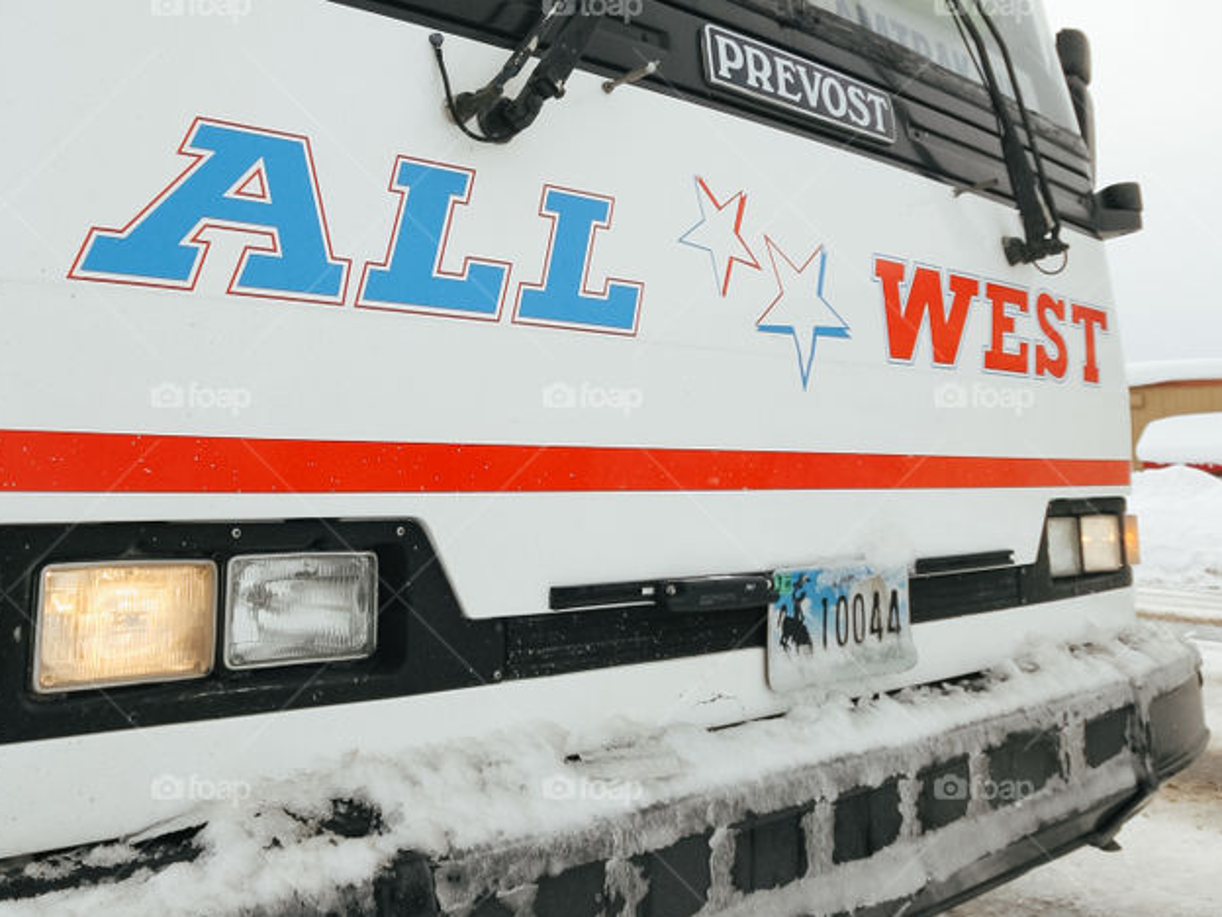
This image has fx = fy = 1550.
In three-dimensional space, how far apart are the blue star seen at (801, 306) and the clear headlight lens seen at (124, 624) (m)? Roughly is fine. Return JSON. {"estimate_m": 1.0}
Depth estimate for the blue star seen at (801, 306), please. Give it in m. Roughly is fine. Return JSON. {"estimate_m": 2.1}
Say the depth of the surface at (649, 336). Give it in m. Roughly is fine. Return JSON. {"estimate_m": 1.9}
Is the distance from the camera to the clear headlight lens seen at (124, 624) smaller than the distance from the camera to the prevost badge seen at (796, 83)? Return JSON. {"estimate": true}
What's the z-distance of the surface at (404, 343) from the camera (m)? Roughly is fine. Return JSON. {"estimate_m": 1.6}
